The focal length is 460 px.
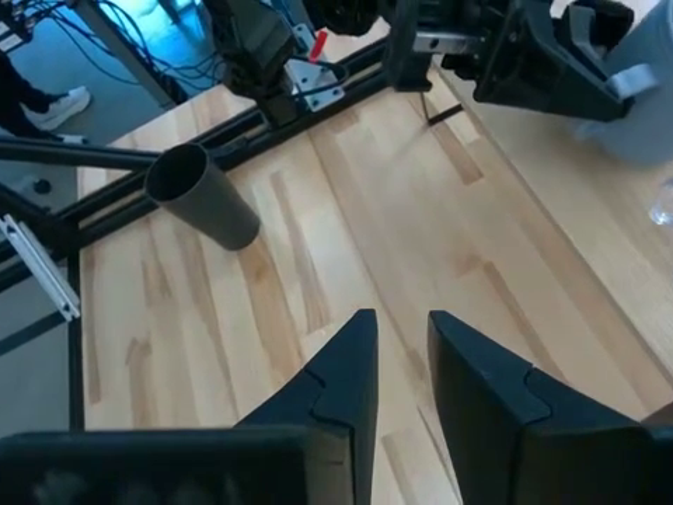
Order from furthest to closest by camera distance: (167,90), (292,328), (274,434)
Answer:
(167,90), (292,328), (274,434)

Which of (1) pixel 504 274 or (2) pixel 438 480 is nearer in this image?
(2) pixel 438 480

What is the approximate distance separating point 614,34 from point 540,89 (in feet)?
0.237

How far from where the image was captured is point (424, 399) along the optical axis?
429 mm

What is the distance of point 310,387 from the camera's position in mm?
68

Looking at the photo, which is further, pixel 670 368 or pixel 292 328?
pixel 292 328

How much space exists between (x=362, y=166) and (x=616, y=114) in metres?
0.363

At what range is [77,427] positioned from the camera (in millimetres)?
550

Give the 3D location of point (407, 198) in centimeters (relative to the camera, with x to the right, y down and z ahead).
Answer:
(8.5, -6.4, 53.6)

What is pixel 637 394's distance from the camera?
0.368 meters

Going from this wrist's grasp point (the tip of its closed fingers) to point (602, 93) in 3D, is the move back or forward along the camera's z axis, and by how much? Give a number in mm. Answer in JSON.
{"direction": "forward", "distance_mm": 128}

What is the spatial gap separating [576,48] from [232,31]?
36.4cm

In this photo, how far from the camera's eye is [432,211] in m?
0.516

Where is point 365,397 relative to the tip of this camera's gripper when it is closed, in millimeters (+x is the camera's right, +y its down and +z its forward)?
(-14, 3, -41)

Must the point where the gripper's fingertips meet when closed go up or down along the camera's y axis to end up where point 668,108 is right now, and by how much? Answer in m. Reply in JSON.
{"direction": "up", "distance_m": 0.098}

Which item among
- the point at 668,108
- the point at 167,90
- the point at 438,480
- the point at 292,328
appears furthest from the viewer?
the point at 167,90

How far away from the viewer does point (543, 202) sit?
31.8cm

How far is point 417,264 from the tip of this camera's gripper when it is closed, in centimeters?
39.3

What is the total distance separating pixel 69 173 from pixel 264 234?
2106mm

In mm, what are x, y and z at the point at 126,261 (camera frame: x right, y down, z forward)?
(-285, 13, 644)

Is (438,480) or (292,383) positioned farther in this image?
(438,480)

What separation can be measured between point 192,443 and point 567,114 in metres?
0.277

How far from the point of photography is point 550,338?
0.413m

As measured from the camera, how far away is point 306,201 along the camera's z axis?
58.5cm

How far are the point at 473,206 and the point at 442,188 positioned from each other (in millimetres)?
45

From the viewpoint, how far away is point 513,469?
6.2 centimetres

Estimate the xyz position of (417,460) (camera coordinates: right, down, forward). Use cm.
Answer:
(7.4, 18.9, 40.7)
